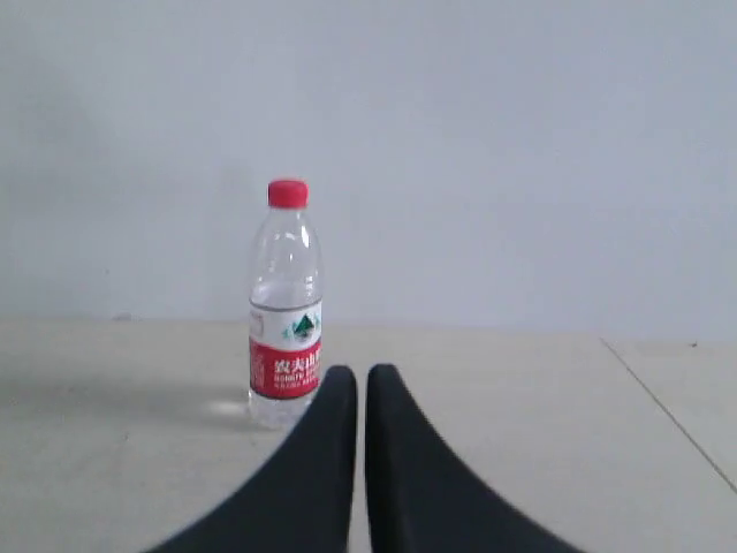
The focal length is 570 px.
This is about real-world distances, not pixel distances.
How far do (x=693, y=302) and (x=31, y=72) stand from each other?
79.6 cm

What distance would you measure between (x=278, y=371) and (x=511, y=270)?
32.8cm

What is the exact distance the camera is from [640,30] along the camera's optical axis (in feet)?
1.916

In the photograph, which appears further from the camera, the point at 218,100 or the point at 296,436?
the point at 218,100

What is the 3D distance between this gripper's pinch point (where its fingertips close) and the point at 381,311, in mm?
582

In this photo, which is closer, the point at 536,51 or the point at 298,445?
the point at 298,445

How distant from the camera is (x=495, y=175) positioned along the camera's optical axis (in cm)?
63.8

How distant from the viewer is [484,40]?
58.3 centimetres

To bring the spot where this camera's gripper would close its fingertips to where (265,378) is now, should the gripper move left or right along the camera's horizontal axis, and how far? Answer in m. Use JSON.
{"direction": "left", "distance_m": 0.088}

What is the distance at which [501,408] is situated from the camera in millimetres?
571

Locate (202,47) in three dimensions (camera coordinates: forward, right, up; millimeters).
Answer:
(578, -166, 208)

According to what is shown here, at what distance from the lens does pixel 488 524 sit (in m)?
0.064

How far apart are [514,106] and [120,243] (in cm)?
46.7

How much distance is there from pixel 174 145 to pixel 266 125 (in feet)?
0.336

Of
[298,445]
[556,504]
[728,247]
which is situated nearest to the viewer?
[298,445]

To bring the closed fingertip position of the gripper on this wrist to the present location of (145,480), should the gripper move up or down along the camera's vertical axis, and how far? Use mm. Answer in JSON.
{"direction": "down", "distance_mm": 148}

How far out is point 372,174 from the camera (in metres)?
0.633

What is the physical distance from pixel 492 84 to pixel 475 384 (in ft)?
1.046

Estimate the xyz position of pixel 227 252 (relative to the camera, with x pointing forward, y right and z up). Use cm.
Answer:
(66.5, -16.3, 0.1)

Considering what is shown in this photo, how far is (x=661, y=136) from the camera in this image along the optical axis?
62.8 cm

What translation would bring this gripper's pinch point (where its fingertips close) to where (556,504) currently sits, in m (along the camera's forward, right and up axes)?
(0.336, 0.152, -0.168)

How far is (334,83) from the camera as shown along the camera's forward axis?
0.595m

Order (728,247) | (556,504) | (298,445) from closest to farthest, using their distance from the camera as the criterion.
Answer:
(298,445), (556,504), (728,247)

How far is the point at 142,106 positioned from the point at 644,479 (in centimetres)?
59.5

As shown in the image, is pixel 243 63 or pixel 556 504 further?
pixel 243 63

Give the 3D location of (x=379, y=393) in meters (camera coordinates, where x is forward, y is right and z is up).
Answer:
(0.101, 0.002, -0.025)

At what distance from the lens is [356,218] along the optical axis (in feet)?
2.142
